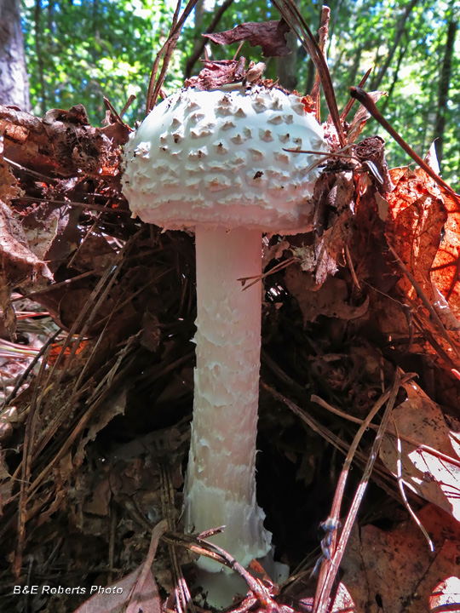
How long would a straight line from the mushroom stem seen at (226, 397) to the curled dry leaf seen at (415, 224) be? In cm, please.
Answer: 7.8
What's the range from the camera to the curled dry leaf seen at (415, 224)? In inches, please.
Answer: 5.9
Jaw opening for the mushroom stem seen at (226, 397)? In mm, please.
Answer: 18
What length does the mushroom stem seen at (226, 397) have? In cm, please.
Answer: 10.0
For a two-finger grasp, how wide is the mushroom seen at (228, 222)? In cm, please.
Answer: 4.5
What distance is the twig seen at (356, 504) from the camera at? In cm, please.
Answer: 12.9
